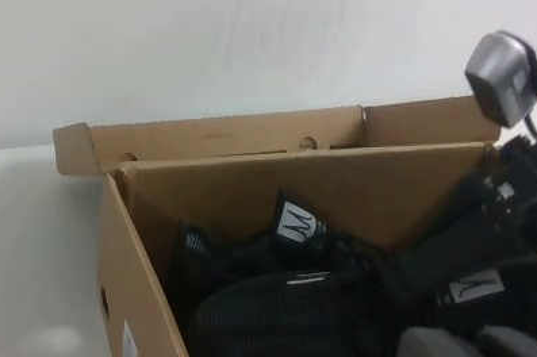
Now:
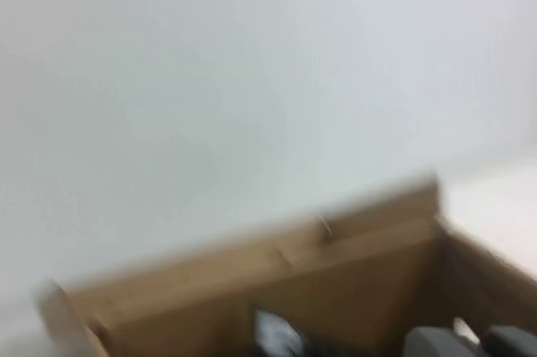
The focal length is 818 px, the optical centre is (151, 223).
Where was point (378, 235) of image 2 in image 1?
[413, 136]
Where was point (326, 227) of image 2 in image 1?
[360, 116]
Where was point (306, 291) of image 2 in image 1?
[332, 178]
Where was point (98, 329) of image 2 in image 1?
[117, 175]
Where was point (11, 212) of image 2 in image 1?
[43, 33]
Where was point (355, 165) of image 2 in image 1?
[403, 57]
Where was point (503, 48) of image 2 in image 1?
out of view
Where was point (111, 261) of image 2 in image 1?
[134, 106]
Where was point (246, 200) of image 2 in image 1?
[285, 71]
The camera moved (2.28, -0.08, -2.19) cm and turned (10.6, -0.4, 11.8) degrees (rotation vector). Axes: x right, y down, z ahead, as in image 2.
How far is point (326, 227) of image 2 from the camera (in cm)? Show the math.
Same point in image 1: (360, 116)
Lens distortion: small
With the camera's turn undone = (360, 116) rotated by (-10.6, 0.4, -11.8) degrees = (353, 226)
Parallax in x = 353 - 326 = 27 px
Pixels from centre = 353 - 151 = 202 px
Depth = (focal length × move right - pixels from centre × move ahead) / parallax = (818 × 2.28 - 202 × (-2.19)) / 27 = (1865.04 - (-442.38)) / 27 = 2307.42 / 27 = 85.5 cm
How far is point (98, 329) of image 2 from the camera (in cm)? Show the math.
Same point in image 1: (117, 175)
Lens distortion: small
With the camera's turn undone = (117, 175) rotated by (-10.6, 0.4, -11.8) degrees = (129, 333)
Parallax in x = 129 - 98 = 31 px
Pixels from centre = 129 - 151 = -22 px
Depth = (focal length × move right - pixels from centre × move ahead) / parallax = (818 × 2.28 - (-22) × (-2.19)) / 31 = (1865.04 - 48.18) / 31 = 1816.86 / 31 = 58.6 cm
